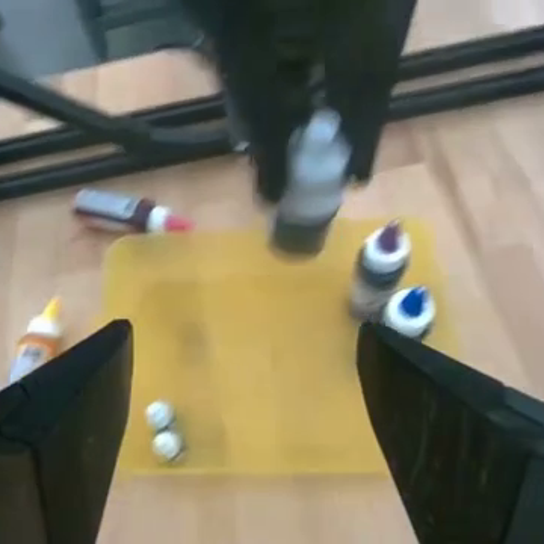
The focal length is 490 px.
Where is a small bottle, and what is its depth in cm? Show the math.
Position in the image: (108, 210)
Endpoints: (74, 204), (193, 226)
Span in pixels = sqrt((193 - 74)^2 + (226 - 204)^2) = 121 px
Real span ≈ 11.9 cm
Distance from the camera = focal length * real span / span in pixels = 490 * 11.9 / 121 = 48.2 cm
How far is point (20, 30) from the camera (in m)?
2.134
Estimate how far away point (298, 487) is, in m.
0.357
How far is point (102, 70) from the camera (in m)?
0.630
